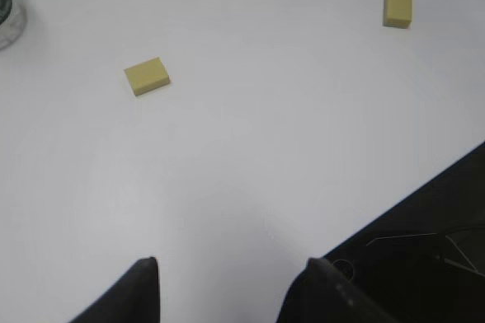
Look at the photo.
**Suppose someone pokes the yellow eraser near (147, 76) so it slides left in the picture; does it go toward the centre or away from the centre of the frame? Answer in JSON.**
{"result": "away from the centre"}

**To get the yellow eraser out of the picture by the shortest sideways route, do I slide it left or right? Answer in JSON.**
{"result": "left"}

